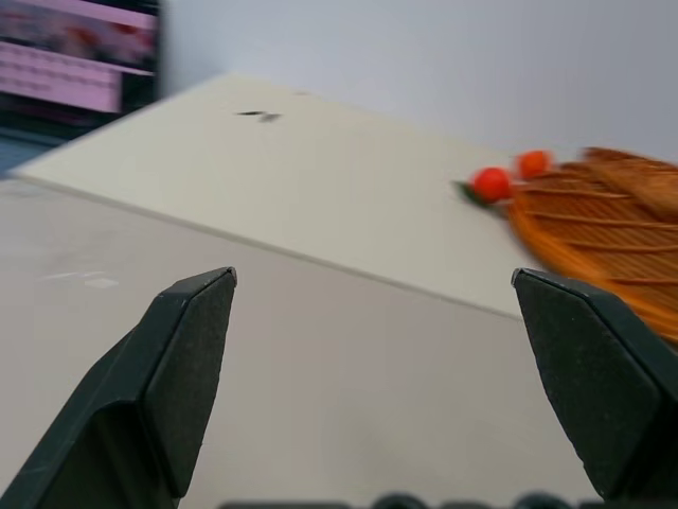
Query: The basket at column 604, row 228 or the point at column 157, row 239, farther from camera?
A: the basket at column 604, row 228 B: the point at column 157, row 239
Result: A: the basket at column 604, row 228
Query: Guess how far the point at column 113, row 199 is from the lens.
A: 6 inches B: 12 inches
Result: B: 12 inches
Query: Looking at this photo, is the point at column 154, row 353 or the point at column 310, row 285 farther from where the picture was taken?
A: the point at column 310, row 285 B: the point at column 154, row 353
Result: A: the point at column 310, row 285
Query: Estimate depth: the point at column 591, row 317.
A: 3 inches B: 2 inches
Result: A: 3 inches
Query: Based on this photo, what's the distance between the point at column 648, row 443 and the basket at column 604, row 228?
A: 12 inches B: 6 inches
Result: A: 12 inches
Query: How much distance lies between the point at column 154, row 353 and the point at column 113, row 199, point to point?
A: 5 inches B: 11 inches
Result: B: 11 inches
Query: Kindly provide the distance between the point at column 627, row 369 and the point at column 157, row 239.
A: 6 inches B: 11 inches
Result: B: 11 inches
